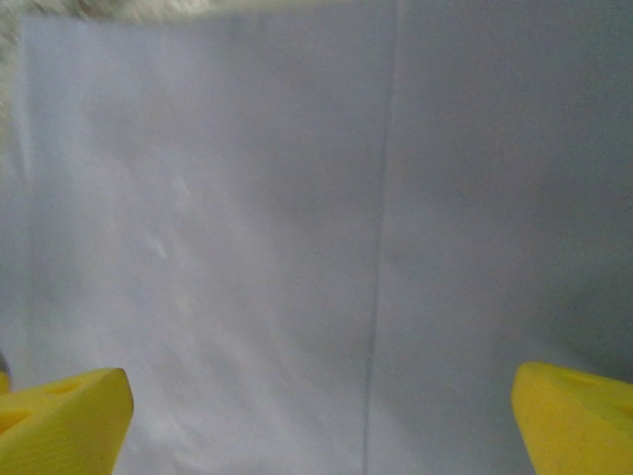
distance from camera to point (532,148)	4.4 inches
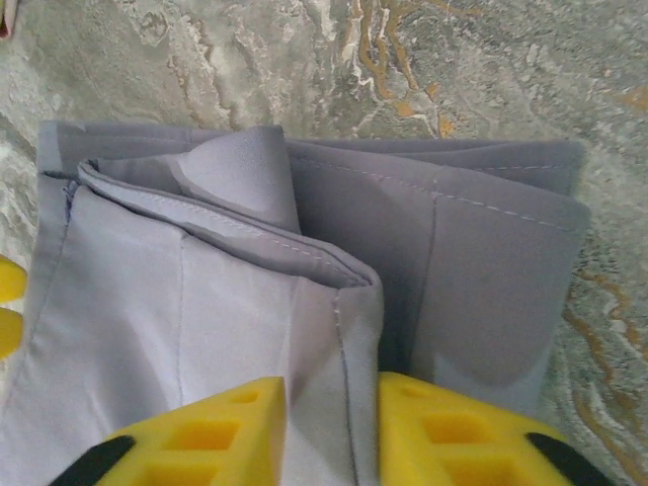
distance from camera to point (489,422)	2.6 inches
